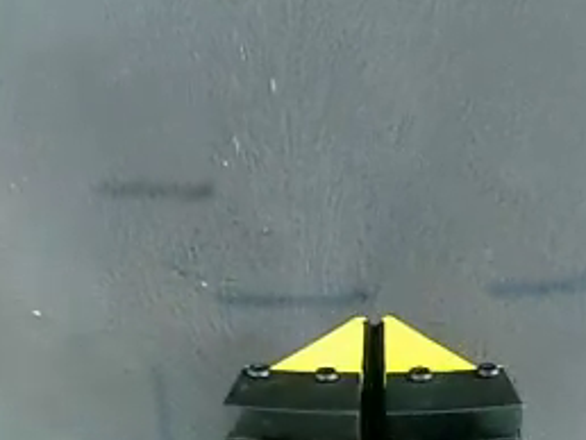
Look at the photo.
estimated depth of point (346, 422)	8.0 centimetres
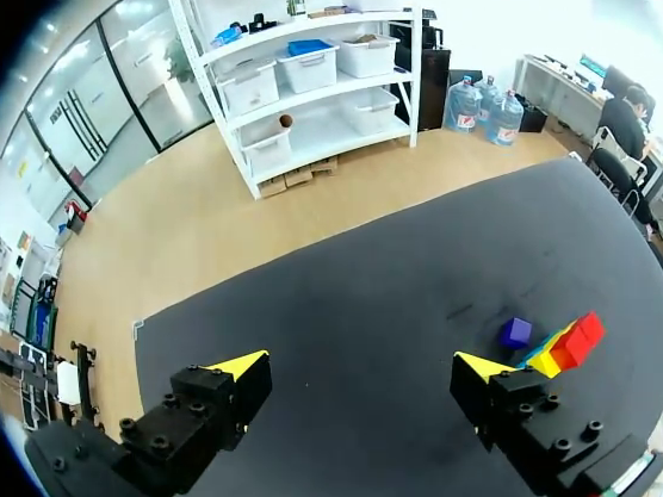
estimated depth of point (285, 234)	131.2 centimetres
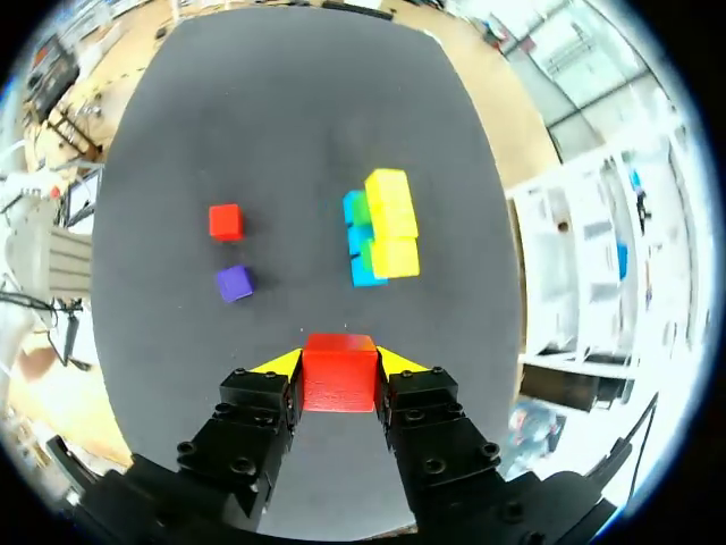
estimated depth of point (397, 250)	19.5 centimetres
